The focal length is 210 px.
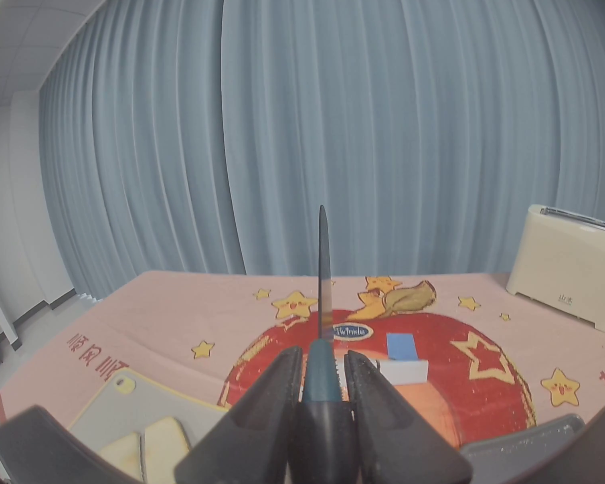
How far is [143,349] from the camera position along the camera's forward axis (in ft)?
0.90

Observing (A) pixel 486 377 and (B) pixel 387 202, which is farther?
(B) pixel 387 202

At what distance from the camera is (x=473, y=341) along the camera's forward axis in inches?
8.32

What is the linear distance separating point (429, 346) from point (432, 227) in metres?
0.70

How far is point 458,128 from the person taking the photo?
60.2 cm

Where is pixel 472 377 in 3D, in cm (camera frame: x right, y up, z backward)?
(19.4, -15.9, -16.6)

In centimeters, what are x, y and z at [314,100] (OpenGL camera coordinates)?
(3.6, 55.1, -71.9)

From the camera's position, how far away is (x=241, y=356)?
0.857 feet

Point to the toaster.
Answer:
[574,263]

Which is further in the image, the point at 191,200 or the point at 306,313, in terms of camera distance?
the point at 191,200

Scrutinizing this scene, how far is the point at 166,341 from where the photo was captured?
11.53 inches

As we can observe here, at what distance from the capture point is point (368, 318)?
11.98 inches

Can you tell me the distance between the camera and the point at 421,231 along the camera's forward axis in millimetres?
791

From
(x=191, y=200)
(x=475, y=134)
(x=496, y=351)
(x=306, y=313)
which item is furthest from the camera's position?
(x=191, y=200)

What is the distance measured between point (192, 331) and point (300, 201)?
2.335 ft

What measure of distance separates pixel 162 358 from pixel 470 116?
1.11 meters

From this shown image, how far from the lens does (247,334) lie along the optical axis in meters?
0.30

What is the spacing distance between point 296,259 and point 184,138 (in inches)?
31.93
